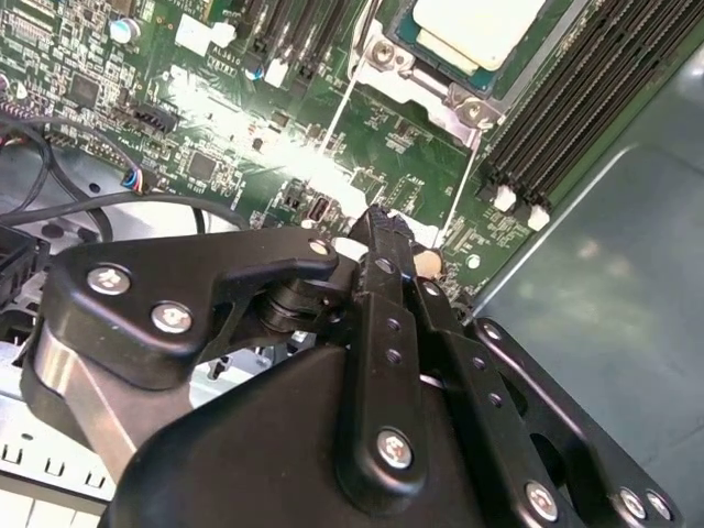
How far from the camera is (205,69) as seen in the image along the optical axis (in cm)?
18.7

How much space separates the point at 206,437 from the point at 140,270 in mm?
33

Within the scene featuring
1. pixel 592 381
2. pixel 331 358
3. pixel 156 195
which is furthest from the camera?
pixel 156 195

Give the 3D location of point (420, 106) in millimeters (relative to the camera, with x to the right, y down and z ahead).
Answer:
(32, -70, 195)

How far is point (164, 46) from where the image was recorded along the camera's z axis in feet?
0.60

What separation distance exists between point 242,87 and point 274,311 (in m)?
0.12

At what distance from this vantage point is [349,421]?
6.6 centimetres

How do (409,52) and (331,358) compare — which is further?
(409,52)

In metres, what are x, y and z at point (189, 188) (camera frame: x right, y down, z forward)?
(-0.080, -0.036, 0.217)

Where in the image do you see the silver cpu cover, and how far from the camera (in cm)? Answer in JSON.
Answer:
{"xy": [409, 87], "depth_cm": 18.3}

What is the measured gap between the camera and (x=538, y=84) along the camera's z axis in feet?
0.61

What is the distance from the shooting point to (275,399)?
0.07 metres

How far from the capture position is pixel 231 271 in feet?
0.29

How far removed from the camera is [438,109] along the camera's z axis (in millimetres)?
186

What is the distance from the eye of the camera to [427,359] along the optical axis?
0.10m

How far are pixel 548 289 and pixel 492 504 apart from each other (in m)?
0.16

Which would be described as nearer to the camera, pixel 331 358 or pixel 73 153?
pixel 331 358

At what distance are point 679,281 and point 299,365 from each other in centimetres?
14.0
